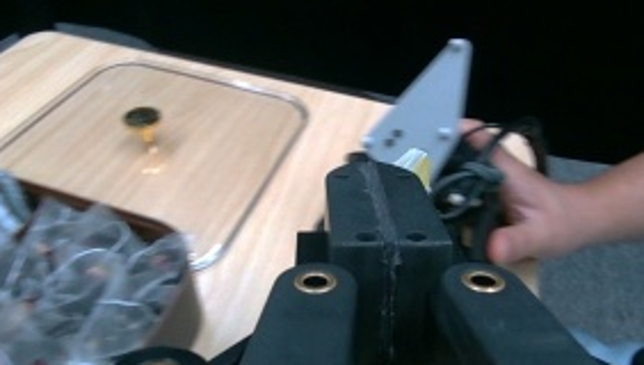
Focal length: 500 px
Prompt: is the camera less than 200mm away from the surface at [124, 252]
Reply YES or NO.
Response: NO.

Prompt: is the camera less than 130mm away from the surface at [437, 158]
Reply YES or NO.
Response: NO.

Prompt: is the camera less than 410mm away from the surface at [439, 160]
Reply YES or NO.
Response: YES.

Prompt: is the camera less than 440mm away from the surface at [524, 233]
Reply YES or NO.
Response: YES.

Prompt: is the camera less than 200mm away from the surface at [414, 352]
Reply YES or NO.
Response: YES.

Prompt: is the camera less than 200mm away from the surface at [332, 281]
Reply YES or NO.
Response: YES.

